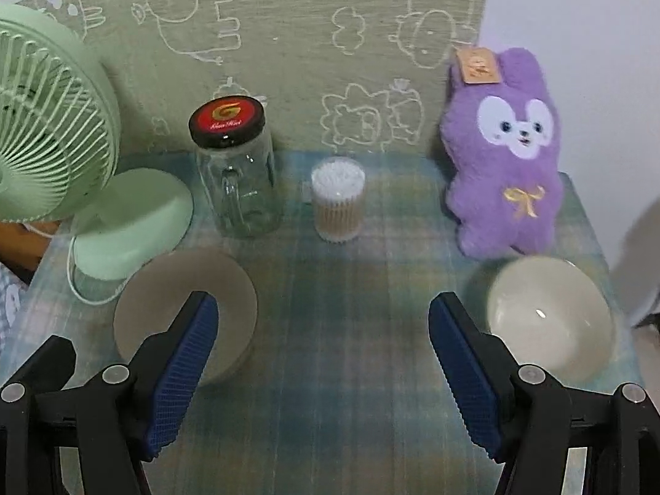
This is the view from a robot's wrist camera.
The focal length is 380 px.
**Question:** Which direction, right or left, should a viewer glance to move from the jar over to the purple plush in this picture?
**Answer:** right

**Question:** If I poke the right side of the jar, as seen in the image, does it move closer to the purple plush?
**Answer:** no

